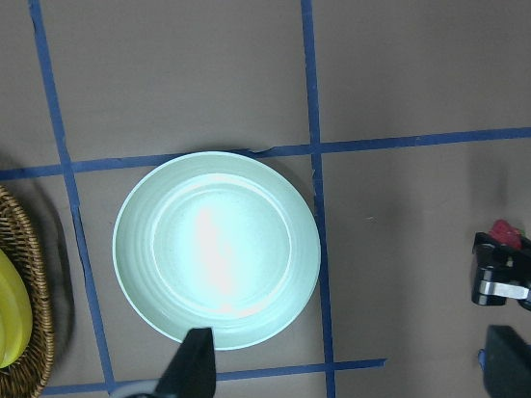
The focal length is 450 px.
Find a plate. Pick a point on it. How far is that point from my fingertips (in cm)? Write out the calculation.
Where the fingertips would meet: pixel (348, 339), depth ~ 15.9 cm
Plate: pixel (217, 251), depth ~ 45.0 cm
Forward = object depth - fingertip depth = 45.0 - 15.9 = 29.1 cm
Right of the fingertips ~ -11.0 cm
Down from the fingertips ~ -1.8 cm
Straight-line distance = sqrt(forward**2 + right**2 + down**2) = sqrt(29.1**2 + (-11.0)**2 + (-1.8)**2) = 31.2 cm
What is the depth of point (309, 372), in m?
0.495
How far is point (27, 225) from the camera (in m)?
0.411
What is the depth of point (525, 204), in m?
0.461
